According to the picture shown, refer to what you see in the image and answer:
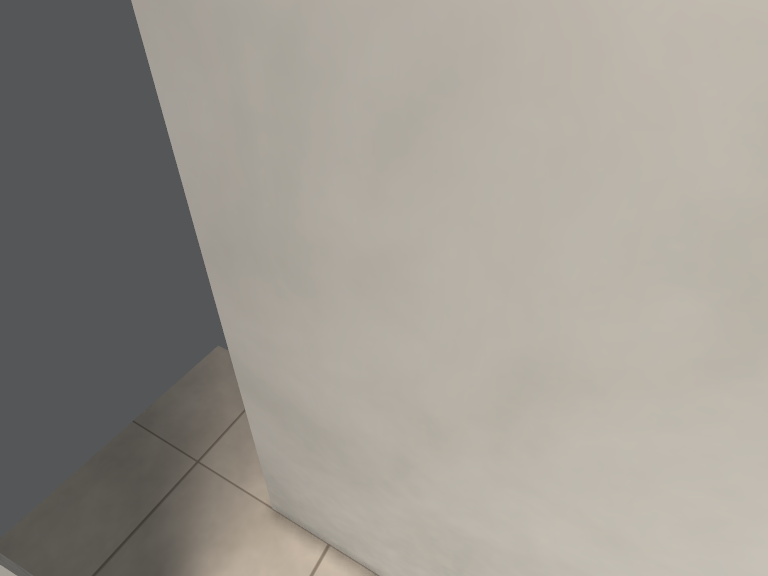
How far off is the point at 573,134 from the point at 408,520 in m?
0.801

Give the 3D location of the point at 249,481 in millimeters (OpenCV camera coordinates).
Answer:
(-418, 601, 1323)

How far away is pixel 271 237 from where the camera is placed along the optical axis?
56.5 cm

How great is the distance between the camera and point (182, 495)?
1281 mm

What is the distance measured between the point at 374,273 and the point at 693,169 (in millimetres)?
319

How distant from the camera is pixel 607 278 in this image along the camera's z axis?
37.9 centimetres

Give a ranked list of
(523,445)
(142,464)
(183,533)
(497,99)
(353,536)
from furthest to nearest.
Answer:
(142,464)
(183,533)
(353,536)
(523,445)
(497,99)

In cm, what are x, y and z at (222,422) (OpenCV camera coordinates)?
(-55.8, 46.5, 147.3)

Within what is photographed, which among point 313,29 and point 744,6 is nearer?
point 744,6

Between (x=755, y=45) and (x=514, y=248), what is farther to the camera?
(x=514, y=248)

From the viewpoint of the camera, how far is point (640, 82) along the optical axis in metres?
0.290

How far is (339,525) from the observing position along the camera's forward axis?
1073 mm

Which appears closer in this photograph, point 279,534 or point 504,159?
point 504,159

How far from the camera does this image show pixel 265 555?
1.171 meters

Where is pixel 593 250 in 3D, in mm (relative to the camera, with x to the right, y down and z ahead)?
(182, -33, 370)

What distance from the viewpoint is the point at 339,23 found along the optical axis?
1.192 feet

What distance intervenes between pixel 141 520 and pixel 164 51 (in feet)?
4.193

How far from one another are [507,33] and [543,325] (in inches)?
10.59

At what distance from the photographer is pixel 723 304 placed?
345 millimetres

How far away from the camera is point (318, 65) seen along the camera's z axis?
0.394m

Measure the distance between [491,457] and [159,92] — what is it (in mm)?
645

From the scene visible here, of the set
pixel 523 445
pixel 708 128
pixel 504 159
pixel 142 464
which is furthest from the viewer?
pixel 142 464

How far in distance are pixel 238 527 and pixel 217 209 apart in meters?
1.035
